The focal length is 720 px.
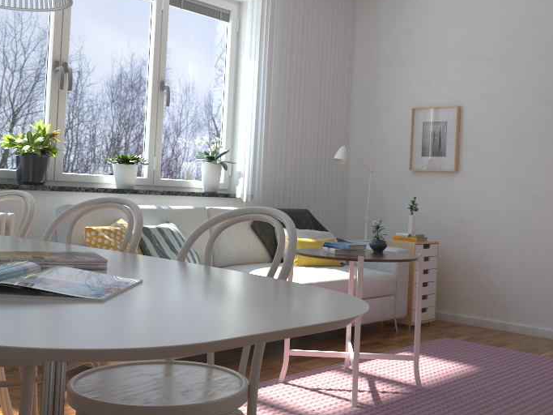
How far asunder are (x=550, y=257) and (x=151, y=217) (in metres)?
2.86

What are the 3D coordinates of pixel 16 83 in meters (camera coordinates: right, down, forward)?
(-1.56, -0.74, 4.41)

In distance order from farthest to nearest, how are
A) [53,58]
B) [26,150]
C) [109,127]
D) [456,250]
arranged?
[456,250], [109,127], [53,58], [26,150]

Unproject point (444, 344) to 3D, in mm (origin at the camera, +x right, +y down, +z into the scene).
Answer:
(1119, 907, 4739)

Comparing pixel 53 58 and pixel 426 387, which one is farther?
pixel 53 58

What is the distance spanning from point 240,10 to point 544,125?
250cm

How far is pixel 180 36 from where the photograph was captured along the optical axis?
5287 mm

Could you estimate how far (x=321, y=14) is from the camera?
5943mm

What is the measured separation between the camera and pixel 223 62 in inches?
221

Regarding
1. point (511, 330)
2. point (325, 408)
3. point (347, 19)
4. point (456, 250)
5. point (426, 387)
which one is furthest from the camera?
point (347, 19)

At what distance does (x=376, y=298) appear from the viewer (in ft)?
16.0

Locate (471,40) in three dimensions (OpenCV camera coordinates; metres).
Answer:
(1.55, -1.32, 5.59)

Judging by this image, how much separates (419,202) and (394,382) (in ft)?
8.04

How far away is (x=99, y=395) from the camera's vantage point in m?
1.57

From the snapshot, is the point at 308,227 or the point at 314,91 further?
the point at 314,91

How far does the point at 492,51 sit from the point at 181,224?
2778mm

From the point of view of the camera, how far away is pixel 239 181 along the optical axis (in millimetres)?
5369

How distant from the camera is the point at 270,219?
72.4 inches

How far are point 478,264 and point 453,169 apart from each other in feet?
2.53

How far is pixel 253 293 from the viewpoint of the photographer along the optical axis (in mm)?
1332

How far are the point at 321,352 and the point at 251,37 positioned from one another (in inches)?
105

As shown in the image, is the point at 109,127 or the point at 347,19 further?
the point at 347,19

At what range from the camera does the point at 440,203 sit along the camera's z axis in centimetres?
576
